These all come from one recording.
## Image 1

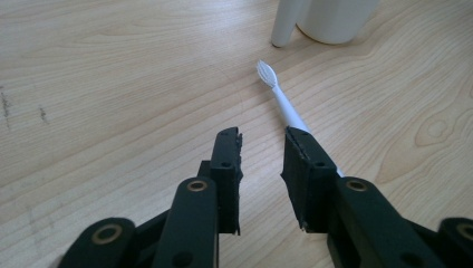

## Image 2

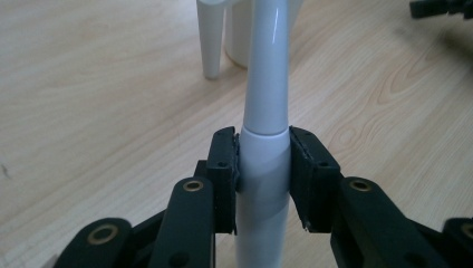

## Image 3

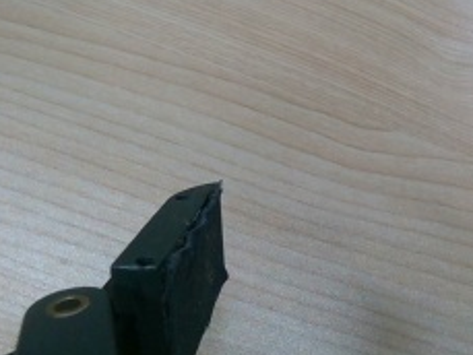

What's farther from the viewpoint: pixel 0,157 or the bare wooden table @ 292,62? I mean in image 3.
The bare wooden table @ 292,62.

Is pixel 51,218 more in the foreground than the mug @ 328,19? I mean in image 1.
Yes.

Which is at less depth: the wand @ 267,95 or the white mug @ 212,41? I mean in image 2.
The wand.

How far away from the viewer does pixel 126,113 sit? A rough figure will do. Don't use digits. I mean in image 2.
Nine inches.

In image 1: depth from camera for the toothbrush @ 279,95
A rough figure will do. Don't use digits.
Eight inches.

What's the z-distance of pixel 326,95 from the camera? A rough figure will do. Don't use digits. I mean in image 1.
Eight inches.

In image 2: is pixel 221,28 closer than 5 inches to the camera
No.

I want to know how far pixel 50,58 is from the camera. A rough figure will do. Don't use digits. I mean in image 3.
Seven inches.

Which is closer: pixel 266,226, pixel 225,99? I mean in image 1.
Pixel 266,226.

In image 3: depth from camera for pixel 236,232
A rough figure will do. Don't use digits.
Five inches.

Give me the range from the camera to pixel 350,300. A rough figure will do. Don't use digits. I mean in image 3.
Five inches.

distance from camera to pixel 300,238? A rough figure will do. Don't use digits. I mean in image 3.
Five inches.

